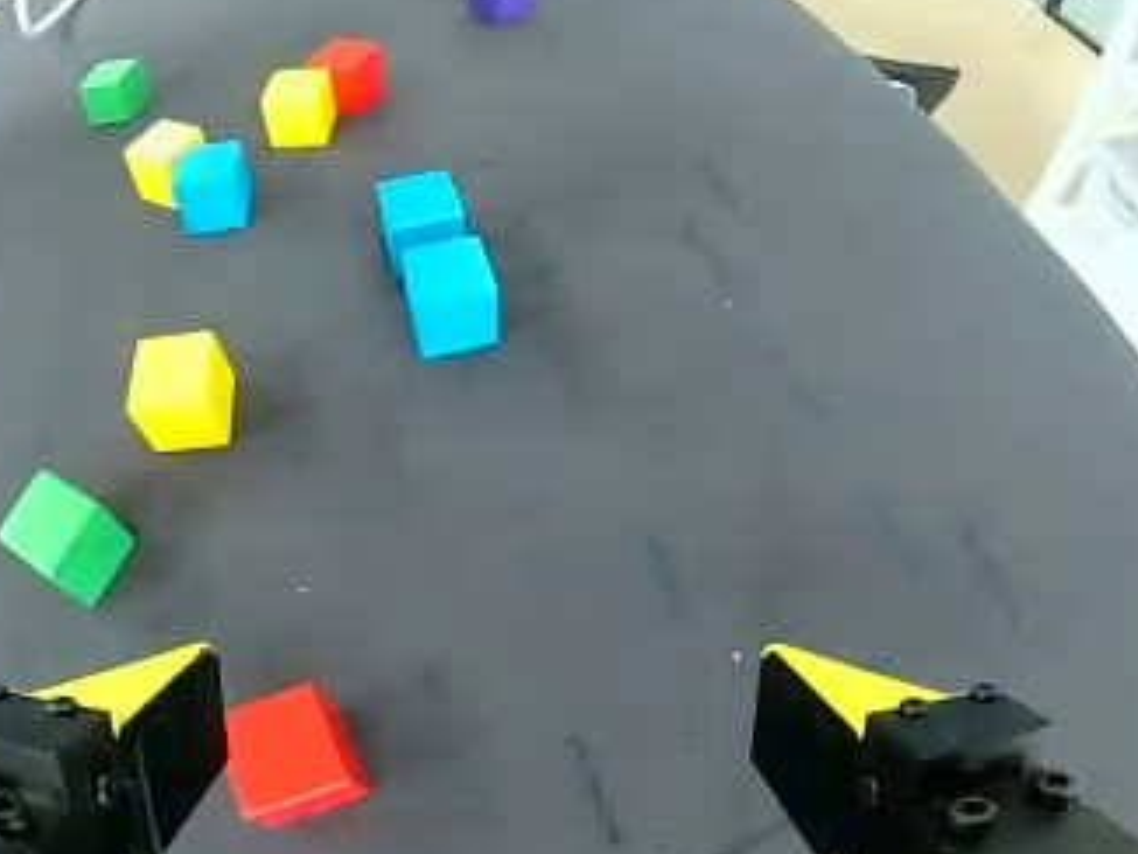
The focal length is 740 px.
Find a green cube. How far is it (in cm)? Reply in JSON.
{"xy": [54, 530], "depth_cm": 19.8}
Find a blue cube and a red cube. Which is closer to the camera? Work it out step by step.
Blue cube: pixel (449, 285), depth ≈ 25.7 cm
Red cube: pixel (295, 771), depth ≈ 16.3 cm
Compare the depths: 16.3 < 25.7
Answer: red cube
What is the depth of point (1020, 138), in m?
1.82
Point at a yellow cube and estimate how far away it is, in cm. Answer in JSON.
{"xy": [180, 386], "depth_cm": 23.1}
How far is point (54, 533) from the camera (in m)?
0.20
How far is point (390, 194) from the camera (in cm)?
28.7
